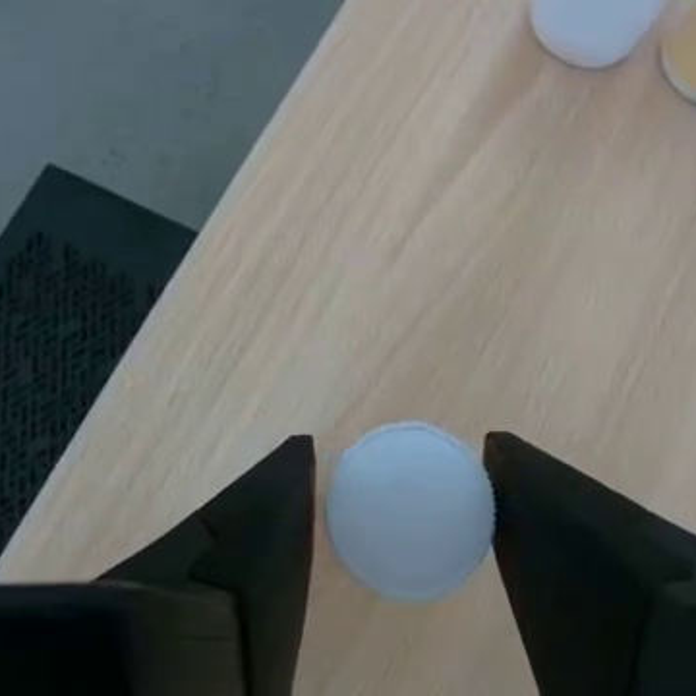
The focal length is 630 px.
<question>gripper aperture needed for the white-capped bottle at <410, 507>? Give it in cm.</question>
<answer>2.5 cm</answer>
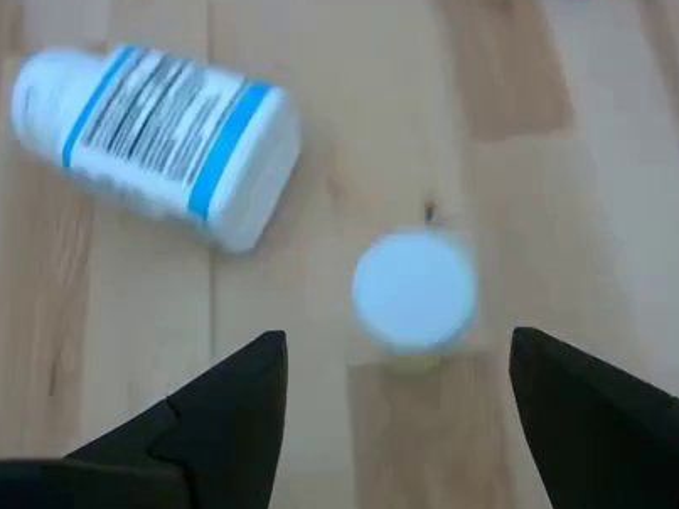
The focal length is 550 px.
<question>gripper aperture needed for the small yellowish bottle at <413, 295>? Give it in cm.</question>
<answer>2.6 cm</answer>
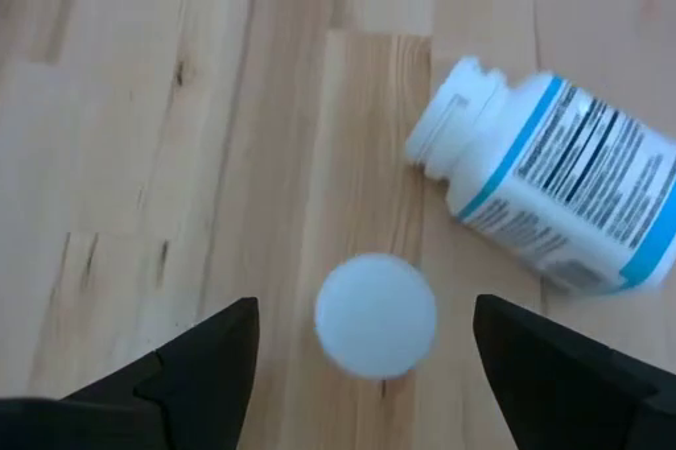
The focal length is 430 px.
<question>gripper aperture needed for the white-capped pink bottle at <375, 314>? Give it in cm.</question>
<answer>2.6 cm</answer>
